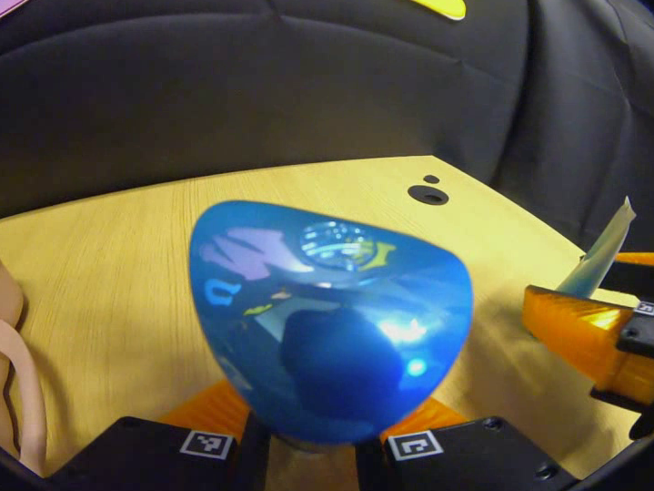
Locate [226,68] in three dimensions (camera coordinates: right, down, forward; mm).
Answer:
(-102, -204, 238)

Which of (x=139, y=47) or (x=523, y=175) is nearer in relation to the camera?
(x=139, y=47)

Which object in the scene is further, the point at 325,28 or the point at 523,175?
the point at 523,175

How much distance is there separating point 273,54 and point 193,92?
0.315ft

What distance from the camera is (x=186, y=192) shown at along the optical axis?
0.316 metres

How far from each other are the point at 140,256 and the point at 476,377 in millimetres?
289

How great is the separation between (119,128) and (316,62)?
9.18 inches

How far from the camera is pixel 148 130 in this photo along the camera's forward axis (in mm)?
254

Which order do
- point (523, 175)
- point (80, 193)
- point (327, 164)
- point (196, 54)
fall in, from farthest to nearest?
1. point (523, 175)
2. point (327, 164)
3. point (80, 193)
4. point (196, 54)

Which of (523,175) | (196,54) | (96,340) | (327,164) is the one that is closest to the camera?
(96,340)

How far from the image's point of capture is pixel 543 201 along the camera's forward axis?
53.1 cm

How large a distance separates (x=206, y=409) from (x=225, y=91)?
1.031 feet

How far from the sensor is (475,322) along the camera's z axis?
199mm

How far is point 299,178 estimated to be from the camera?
1.199ft

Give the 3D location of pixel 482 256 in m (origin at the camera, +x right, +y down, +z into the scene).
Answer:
(0.156, 0.014, 0.267)

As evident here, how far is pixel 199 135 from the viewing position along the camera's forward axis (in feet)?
0.955

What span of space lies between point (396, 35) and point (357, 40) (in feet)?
0.186

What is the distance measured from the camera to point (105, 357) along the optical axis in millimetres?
145

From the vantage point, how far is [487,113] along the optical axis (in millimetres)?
438

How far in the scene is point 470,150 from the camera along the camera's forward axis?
49.9 cm

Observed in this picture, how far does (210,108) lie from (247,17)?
123 millimetres

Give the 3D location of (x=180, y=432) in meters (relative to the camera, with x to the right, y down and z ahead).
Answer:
(-0.045, 0.067, 0.065)

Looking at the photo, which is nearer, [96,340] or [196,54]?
[96,340]
